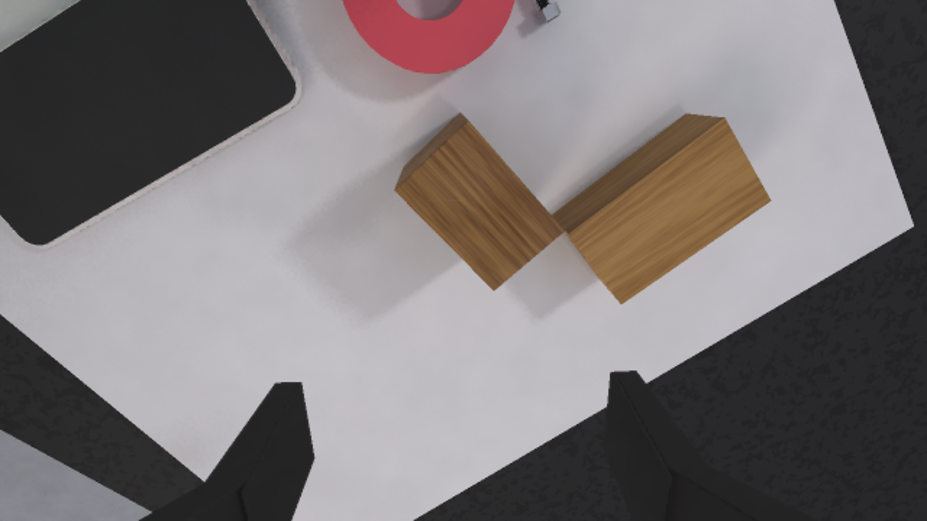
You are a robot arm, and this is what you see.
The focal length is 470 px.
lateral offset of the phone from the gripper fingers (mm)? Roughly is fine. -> left: 144
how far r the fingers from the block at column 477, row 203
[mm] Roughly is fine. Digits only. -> 93
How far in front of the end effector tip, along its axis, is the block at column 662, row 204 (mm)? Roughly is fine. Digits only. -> 116
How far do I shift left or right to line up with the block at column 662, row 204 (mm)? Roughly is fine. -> right: 93
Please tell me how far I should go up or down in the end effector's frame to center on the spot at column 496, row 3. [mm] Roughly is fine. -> up: 102
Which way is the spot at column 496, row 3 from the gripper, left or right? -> right
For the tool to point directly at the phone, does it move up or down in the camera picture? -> up
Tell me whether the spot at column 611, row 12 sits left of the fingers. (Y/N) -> N.
